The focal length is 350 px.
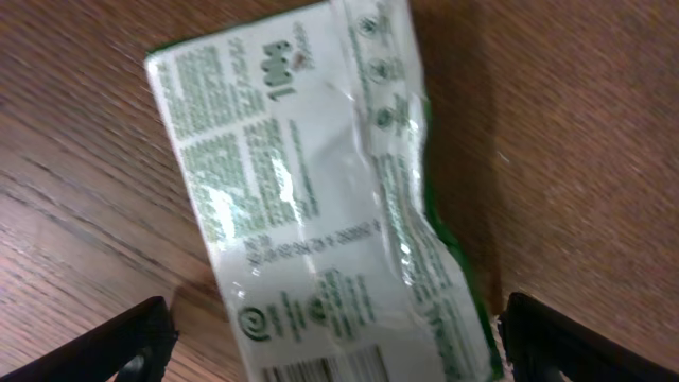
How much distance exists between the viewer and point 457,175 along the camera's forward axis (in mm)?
98

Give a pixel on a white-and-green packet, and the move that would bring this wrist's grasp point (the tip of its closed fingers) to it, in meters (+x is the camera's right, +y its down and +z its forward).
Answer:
(317, 212), offset (-0.004, -0.030, -0.029)

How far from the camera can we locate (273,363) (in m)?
0.07

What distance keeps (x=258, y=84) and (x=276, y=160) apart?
0.01 metres

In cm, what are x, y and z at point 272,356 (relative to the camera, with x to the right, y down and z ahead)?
(-1.4, 3.3, 6.8)

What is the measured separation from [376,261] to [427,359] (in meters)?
0.02

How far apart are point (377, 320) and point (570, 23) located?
9.7 cm

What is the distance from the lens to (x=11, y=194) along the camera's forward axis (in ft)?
0.31

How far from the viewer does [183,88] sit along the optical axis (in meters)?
0.07

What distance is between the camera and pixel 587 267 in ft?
0.33

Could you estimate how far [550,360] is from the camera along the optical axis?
0.08 metres

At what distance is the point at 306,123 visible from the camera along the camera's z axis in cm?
6.6

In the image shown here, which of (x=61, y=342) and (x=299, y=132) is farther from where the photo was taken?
(x=61, y=342)

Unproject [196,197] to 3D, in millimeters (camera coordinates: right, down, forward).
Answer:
(-28, 1, 66)

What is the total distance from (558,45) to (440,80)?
0.116 ft

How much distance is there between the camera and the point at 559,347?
7.2cm

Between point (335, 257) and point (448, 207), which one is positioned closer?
point (335, 257)
